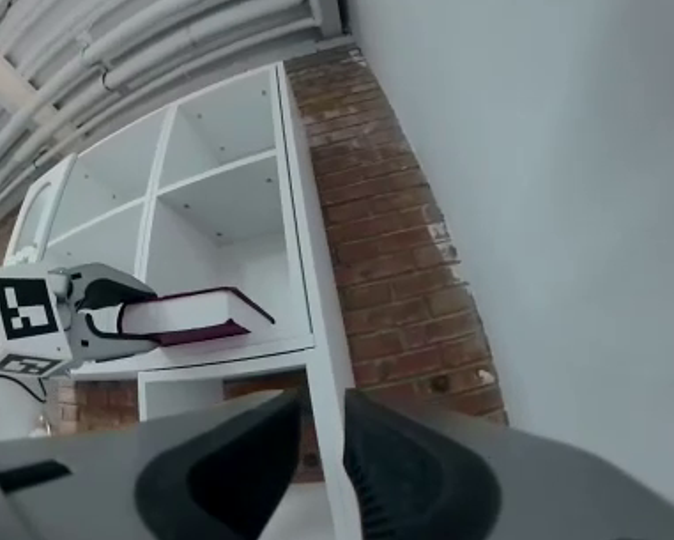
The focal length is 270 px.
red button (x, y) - red button not found
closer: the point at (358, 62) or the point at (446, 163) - the point at (446, 163)
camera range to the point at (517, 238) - 15.4 inches
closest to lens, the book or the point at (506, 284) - the book
